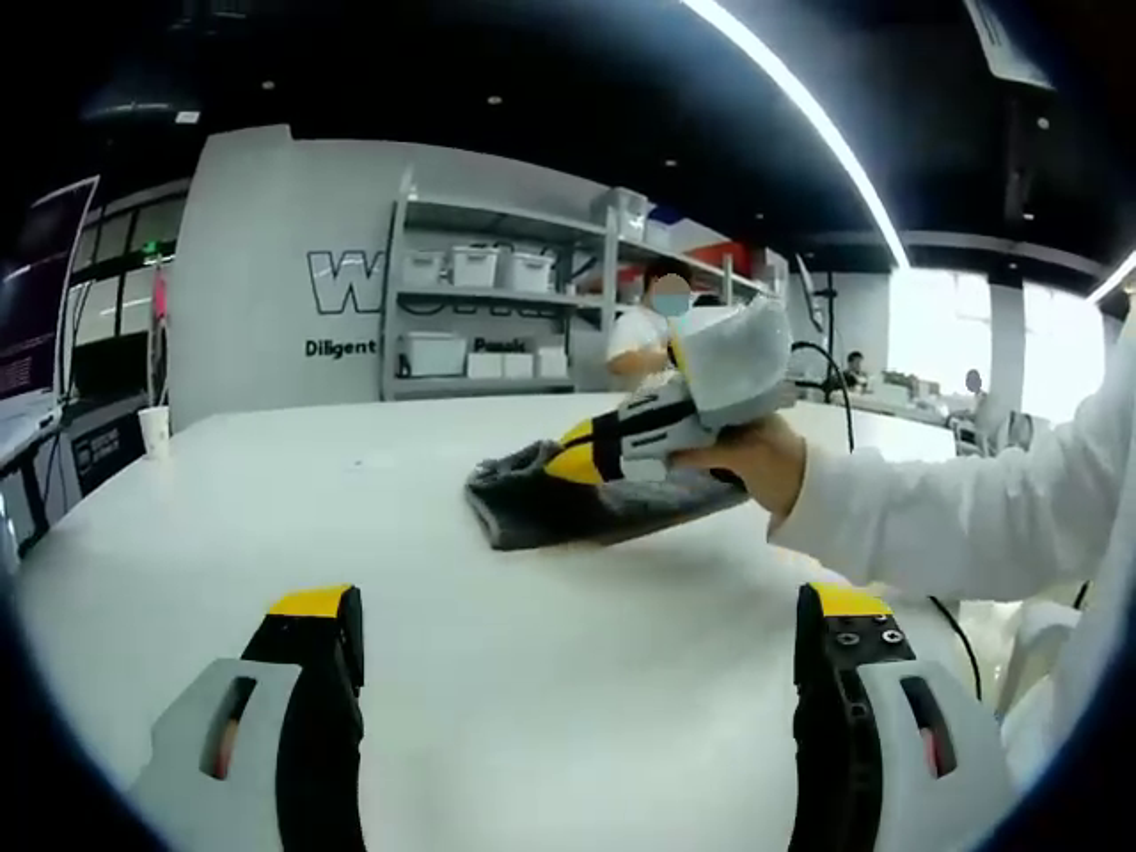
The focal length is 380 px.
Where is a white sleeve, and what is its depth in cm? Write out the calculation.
Position in the image: (632, 332)
Edges: (612, 337), (652, 324)
Size in pixels = √((652 − 612)² + (337 − 324)²) = 42 px
Actual size ≈ 19.3 cm
Depth = focal length × actual size ÷ size in pixels = 380 × 19.3 ÷ 42 = 174.6 cm
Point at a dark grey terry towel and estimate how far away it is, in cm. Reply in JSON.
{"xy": [526, 510], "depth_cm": 33.5}
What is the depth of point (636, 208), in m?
2.695
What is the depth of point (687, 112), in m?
2.048
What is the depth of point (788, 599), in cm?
21.5
